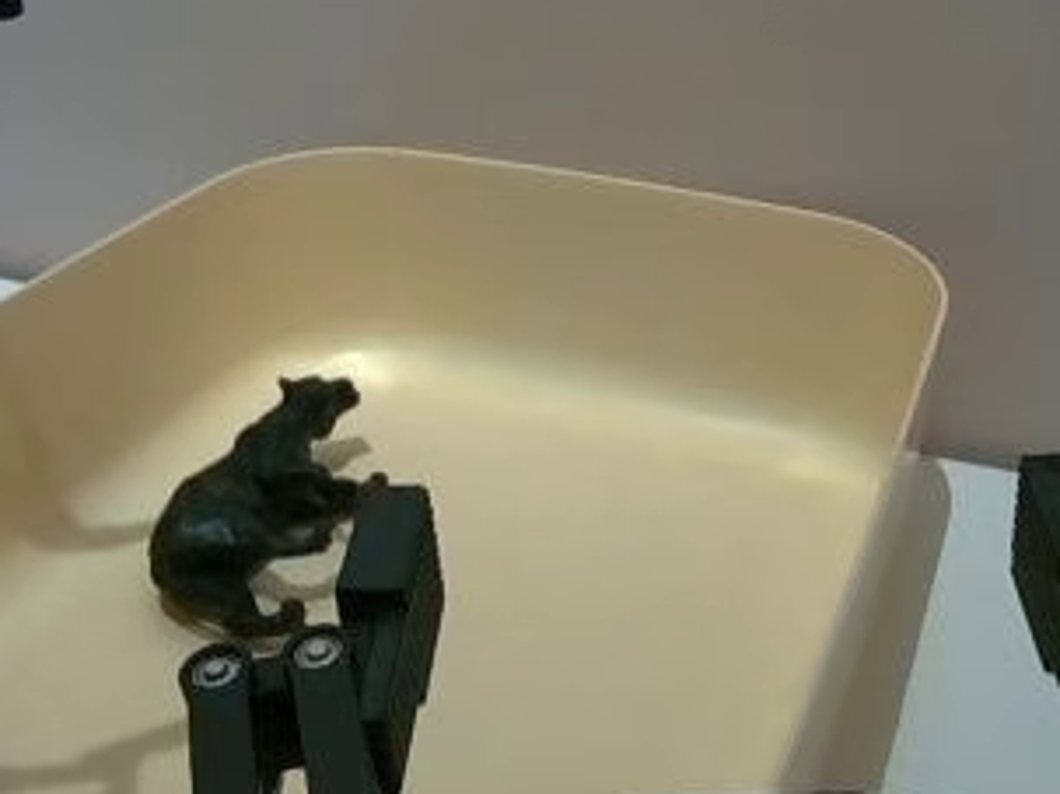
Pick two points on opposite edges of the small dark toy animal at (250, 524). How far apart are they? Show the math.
Real size ≈ 8.3 cm
Edges: (202, 629), (319, 379)
Size in the image = sqrt((319 - 202)^2 + (629 - 379)^2) = 276 px
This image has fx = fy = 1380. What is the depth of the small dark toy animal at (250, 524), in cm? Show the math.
Depth = focal length * real size / size in the image = 1380 * 8.3 / 276 = 41.5 cm
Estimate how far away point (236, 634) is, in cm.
36.7
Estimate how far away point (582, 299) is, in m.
0.46
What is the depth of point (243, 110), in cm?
49.1
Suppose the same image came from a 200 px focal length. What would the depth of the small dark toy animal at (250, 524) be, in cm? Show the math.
Depth = focal length * real size / size in the image = 200 * 8.3 / 276 = 6.0 cm
